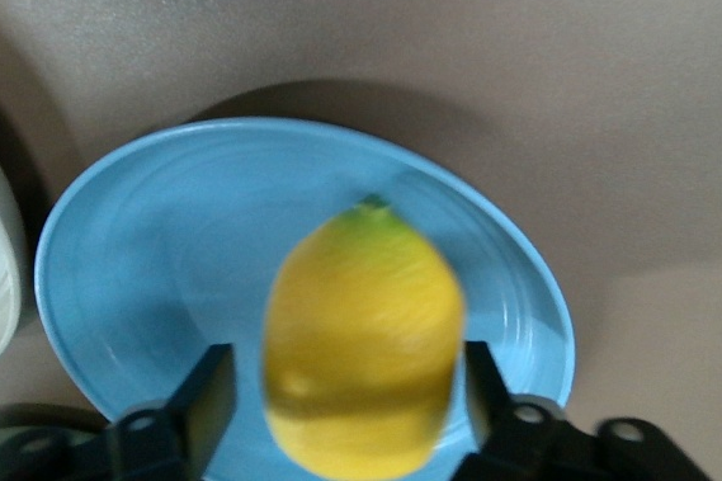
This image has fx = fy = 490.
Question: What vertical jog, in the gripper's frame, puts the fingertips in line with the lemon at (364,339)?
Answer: up 18 millimetres

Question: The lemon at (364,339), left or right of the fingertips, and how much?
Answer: right 6 millimetres

